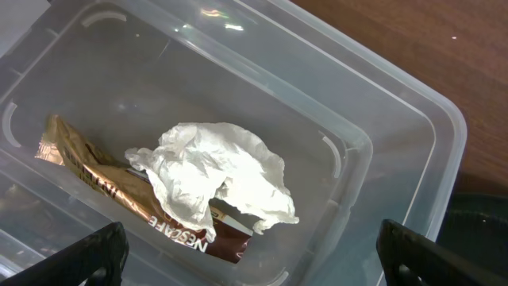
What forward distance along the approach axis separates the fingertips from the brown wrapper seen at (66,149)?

9.4 cm

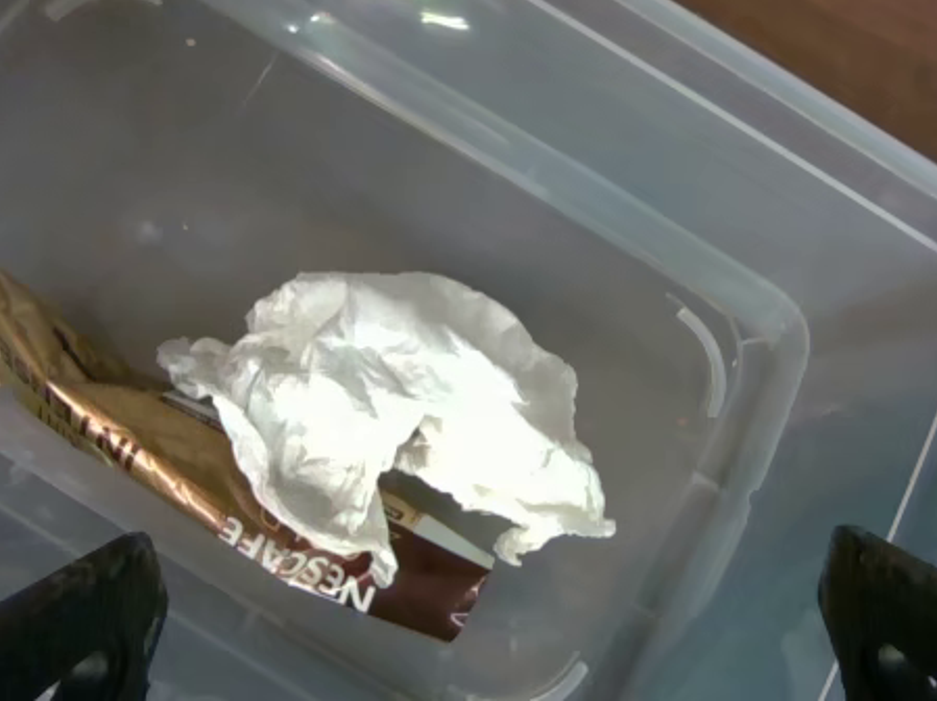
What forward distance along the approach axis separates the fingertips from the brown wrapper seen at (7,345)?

9.3 cm

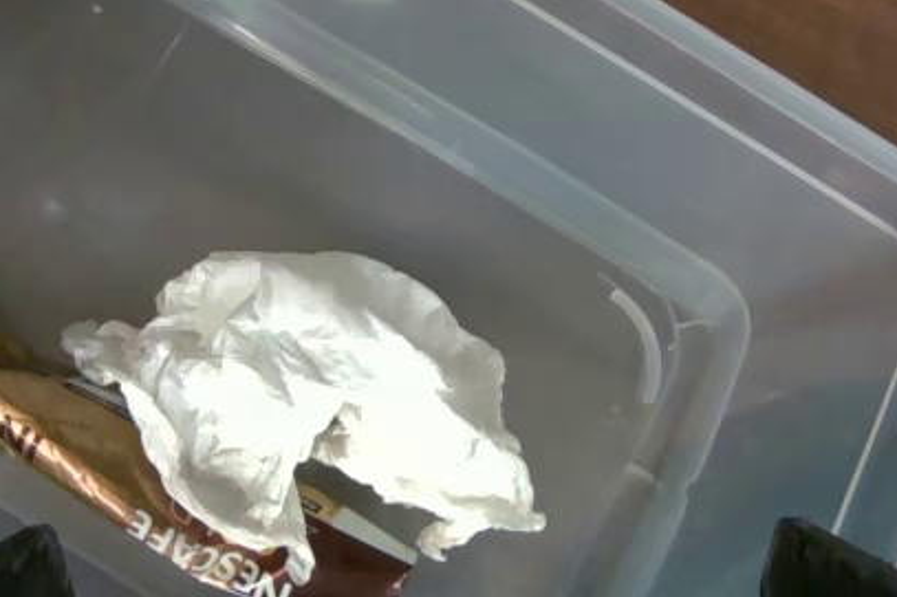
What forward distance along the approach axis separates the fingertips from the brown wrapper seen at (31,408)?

8.5 cm

